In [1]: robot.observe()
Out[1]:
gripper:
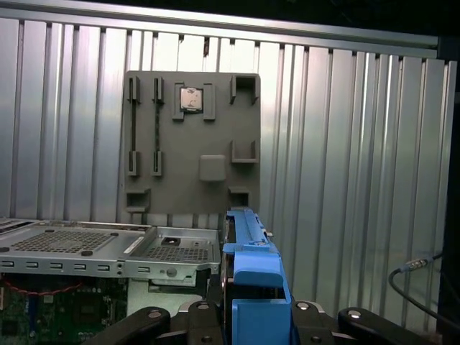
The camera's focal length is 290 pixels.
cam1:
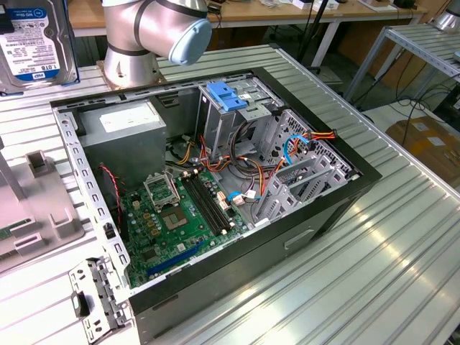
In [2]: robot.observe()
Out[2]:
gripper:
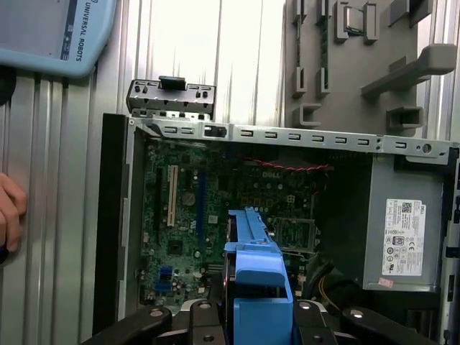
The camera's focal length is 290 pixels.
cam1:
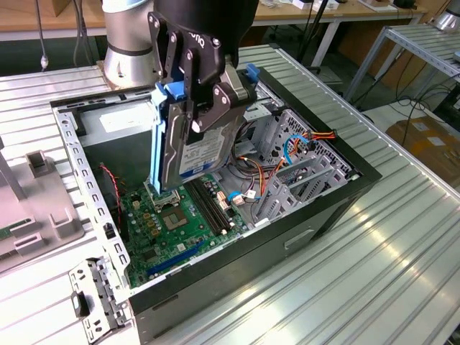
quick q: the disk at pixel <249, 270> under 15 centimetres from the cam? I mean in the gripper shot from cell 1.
Yes
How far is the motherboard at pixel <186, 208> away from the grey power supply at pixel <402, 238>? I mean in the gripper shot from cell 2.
~26.9 centimetres
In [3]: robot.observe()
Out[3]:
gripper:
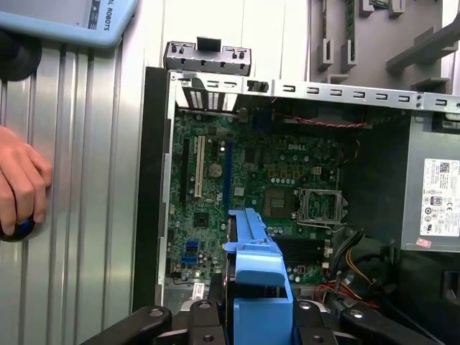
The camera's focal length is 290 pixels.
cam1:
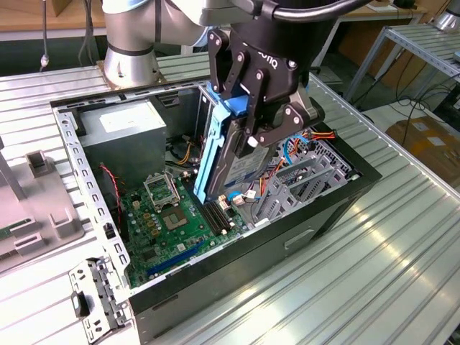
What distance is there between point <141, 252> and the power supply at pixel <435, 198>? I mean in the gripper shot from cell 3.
~29.1 centimetres
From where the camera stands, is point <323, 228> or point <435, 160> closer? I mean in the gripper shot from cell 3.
Point <435, 160>
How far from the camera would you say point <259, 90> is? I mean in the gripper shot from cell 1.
~42.2 centimetres
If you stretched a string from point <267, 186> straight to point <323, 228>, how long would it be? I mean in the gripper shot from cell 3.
~10.5 centimetres
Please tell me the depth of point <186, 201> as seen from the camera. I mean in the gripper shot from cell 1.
~43.6 centimetres
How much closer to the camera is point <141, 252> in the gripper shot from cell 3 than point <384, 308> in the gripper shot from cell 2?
15.5 centimetres
